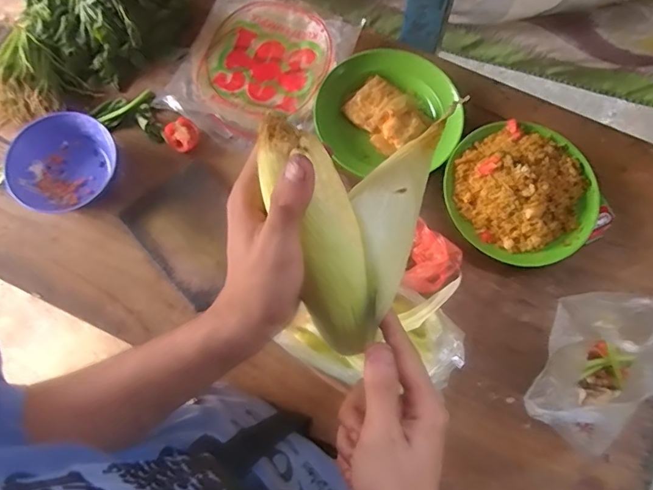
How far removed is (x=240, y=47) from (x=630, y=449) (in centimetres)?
81.5

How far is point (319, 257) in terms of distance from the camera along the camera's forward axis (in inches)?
11.68

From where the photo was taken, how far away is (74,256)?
2.253 feet

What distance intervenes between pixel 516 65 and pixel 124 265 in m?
0.827

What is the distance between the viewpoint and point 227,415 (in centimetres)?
46.3

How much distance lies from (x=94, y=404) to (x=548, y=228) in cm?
60.1

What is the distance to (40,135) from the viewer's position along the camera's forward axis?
2.318 feet

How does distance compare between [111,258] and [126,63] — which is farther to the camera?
[126,63]

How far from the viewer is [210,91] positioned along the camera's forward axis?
0.758m

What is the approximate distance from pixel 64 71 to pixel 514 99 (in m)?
0.699

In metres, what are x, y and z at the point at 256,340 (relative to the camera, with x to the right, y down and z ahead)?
(-0.044, 0.060, 0.306)

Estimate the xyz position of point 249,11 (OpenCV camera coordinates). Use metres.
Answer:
(-0.124, -0.378, 0.808)

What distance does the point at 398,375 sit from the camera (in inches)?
12.05

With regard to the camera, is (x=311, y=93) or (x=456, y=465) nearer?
(x=456, y=465)

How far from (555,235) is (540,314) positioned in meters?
0.115

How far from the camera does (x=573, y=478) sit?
613mm

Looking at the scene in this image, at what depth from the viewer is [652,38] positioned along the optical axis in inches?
31.71

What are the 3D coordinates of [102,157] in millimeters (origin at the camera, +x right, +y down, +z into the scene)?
(-330, -127, 734)

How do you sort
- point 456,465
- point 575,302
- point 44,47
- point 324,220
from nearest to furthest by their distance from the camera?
point 324,220 < point 575,302 < point 456,465 < point 44,47

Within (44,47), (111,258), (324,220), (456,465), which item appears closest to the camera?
(324,220)

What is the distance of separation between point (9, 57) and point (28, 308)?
105.1 centimetres

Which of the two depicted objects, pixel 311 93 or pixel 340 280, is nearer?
pixel 340 280

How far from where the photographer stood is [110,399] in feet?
1.043
